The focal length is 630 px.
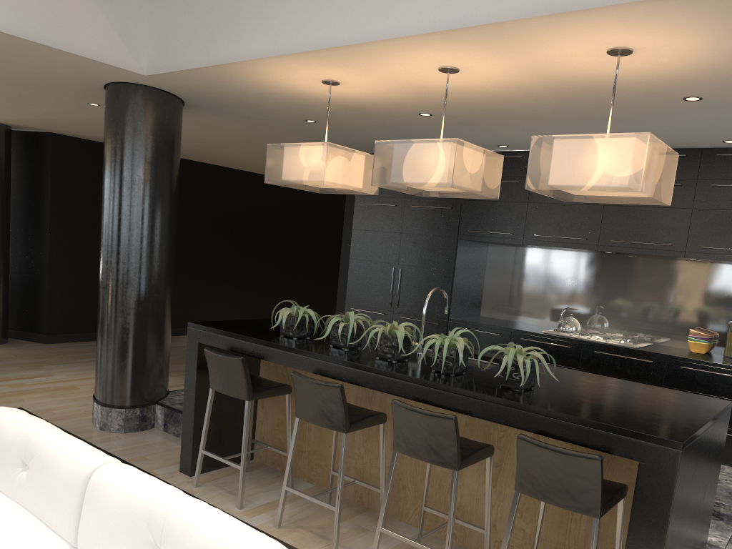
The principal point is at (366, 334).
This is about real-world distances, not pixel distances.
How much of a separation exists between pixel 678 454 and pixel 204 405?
9.92ft

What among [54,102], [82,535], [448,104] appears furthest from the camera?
[54,102]

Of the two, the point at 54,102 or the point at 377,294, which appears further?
the point at 377,294

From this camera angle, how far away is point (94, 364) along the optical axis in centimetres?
746

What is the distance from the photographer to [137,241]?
195 inches

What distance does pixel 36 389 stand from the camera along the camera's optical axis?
244 inches

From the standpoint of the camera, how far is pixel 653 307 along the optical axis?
6015mm

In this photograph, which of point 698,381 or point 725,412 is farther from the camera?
point 698,381

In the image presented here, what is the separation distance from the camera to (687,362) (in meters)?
5.23

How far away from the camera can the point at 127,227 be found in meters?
4.91

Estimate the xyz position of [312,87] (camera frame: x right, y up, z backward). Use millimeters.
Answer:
(-367, 1706, -4351)

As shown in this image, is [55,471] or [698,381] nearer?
[55,471]

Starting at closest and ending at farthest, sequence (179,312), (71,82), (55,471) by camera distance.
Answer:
(55,471), (71,82), (179,312)

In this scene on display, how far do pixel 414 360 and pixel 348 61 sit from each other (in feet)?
5.80

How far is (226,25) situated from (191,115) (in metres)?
2.10

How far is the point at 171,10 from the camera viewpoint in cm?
425

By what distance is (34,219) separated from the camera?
823cm

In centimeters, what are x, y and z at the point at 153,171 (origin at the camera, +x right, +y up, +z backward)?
(-167, 128, -495)

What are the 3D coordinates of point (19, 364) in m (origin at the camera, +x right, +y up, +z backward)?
(-3.92, -0.33, -7.14)

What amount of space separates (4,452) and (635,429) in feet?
8.73

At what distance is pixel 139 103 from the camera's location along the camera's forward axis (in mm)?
4793

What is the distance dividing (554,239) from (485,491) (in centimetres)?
307

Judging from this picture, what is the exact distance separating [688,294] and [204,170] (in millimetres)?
7199
